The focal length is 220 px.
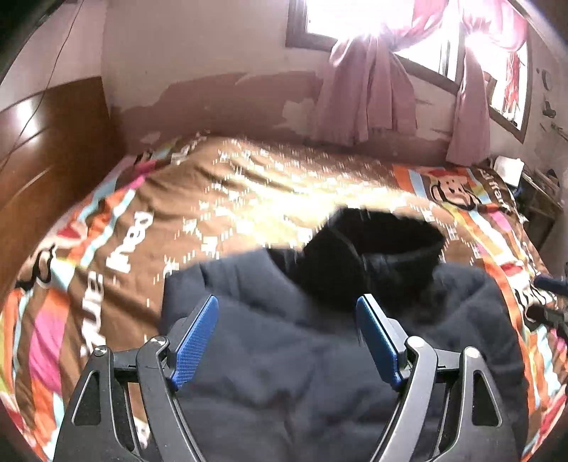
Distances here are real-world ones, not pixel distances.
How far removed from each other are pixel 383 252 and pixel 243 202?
294 millimetres

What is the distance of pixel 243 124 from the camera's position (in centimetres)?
84.5

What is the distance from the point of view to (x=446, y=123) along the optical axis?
78.1cm

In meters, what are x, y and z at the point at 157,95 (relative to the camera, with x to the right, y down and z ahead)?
(-0.573, -0.648, 0.694)

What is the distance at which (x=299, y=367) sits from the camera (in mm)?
172

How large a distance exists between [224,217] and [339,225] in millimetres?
213

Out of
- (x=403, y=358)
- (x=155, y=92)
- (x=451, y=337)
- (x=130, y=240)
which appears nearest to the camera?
(x=403, y=358)

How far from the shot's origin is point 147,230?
1.324 ft

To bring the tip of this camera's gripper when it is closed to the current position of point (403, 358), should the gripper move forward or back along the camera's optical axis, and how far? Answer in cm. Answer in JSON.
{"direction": "back", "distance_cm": 6.7}

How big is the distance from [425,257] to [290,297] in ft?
0.661

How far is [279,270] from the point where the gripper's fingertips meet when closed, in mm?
143

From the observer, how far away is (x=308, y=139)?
0.893 m

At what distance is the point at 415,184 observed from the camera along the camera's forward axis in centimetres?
71.5

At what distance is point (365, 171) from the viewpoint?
0.696 metres

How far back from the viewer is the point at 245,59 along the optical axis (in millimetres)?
652

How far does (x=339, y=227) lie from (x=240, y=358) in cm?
18.3

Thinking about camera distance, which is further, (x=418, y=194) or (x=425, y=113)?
(x=425, y=113)

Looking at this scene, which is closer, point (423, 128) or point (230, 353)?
point (230, 353)

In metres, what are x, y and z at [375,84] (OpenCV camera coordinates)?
(0.362, -0.615, 0.651)

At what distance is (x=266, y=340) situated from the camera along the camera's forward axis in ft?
0.621

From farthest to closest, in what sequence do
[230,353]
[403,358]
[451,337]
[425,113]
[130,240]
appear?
[425,113] > [130,240] > [451,337] > [230,353] > [403,358]

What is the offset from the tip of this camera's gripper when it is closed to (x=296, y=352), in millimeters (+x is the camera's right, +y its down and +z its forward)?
(11, 73, 57)

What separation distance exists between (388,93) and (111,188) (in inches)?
42.32

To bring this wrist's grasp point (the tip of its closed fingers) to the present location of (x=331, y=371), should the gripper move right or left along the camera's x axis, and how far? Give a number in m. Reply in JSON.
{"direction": "right", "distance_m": 0.042}

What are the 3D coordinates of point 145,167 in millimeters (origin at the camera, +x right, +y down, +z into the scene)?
(-439, -225, 557)

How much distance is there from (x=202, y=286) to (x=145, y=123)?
98.8 cm

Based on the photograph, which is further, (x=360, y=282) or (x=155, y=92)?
(x=155, y=92)
